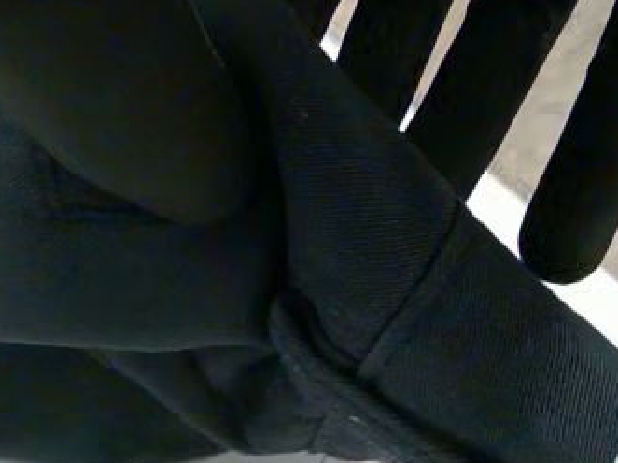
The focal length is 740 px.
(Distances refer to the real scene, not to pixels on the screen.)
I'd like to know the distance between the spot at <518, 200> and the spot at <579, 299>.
13.0 centimeters
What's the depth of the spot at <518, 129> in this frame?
70.5 centimeters
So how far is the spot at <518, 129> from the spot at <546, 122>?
2.8 centimeters
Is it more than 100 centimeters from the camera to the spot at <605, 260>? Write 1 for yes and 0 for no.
0
